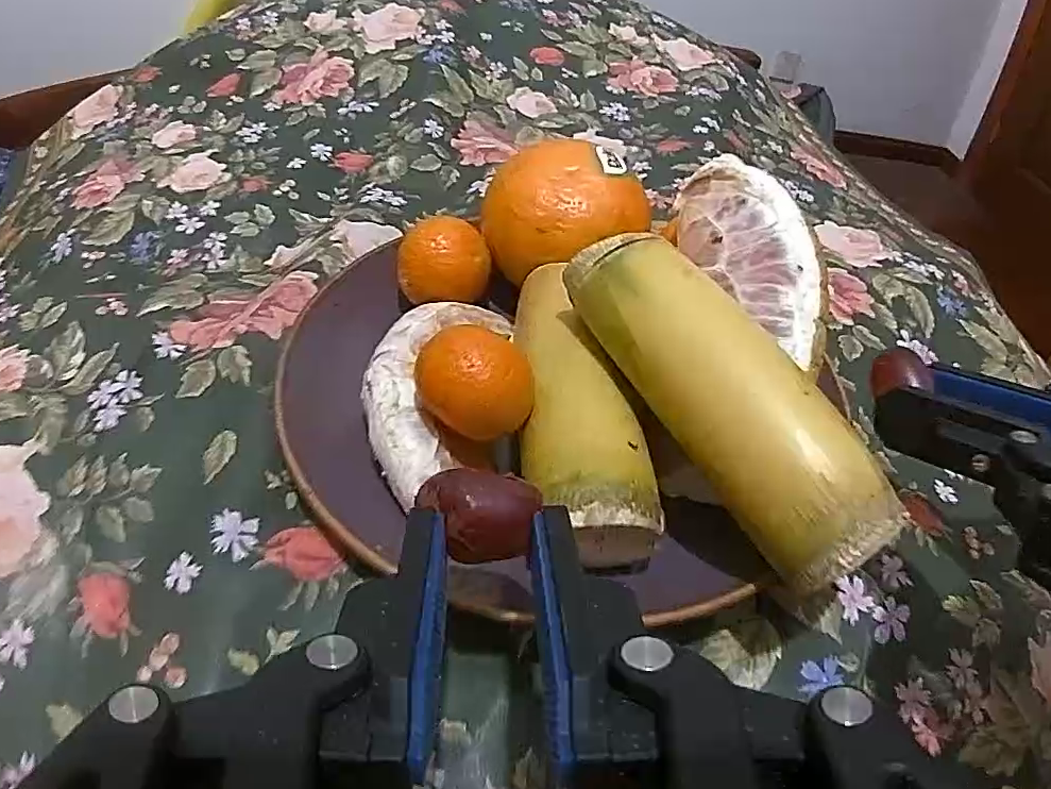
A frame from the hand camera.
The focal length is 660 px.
Input: I need the width of the small mandarin located at <474, 382>. (Unit: inches)
Output: 1.2
Input: In terms of distance to the camera, which is greater: the small dark red fruit located at <479, 509> or the big orange located at <564, 210>?
Output: big orange
Input: Compare the depth of the small mandarin located at <474, 382> and the brown plate located at <323, 412>. Which is farther?
Output: brown plate
Input: What is the distance between the camera and the peeled pomelo wedge located at <753, 257>, in inches?
Output: 7.5
